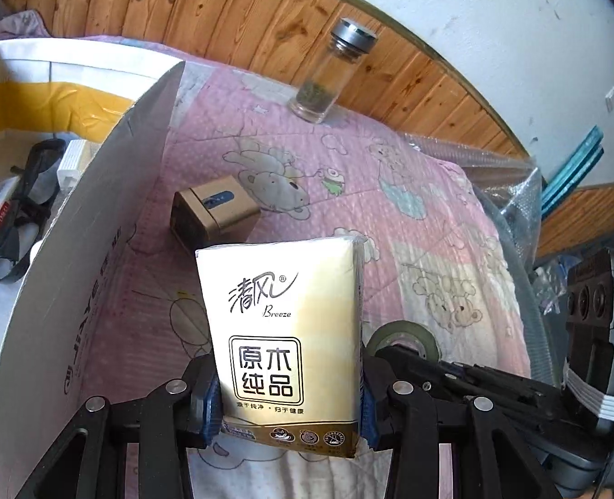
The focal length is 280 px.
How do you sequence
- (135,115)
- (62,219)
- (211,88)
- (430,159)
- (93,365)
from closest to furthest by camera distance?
1. (62,219)
2. (135,115)
3. (93,365)
4. (211,88)
5. (430,159)

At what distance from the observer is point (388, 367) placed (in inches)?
3.57

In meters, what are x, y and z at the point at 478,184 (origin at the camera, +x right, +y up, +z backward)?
(0.540, 0.207, -0.747)

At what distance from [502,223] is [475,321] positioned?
57.2 centimetres

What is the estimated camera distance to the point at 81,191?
7.7cm

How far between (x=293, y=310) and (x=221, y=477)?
0.494 ft

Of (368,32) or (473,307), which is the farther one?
(473,307)

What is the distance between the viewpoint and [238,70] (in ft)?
1.429

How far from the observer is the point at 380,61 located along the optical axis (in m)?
0.465

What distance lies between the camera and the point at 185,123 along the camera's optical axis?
29.2 cm

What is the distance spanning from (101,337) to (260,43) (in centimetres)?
52.6

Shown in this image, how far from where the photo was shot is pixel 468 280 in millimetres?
419

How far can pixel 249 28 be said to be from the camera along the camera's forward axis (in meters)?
0.386

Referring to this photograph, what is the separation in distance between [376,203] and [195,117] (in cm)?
27.1

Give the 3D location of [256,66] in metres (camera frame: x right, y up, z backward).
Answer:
(-0.092, 0.358, -0.459)

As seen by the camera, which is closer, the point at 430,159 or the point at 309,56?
the point at 309,56

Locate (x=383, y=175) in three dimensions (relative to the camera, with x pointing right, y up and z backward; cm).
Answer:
(13.0, 12.6, -45.4)

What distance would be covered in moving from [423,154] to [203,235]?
0.631 metres

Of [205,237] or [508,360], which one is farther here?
[508,360]

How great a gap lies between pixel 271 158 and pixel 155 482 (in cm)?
33.3

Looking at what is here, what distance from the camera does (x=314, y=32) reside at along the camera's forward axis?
1.341 ft

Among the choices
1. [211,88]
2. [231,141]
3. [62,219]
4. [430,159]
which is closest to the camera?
[62,219]

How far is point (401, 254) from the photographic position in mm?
355
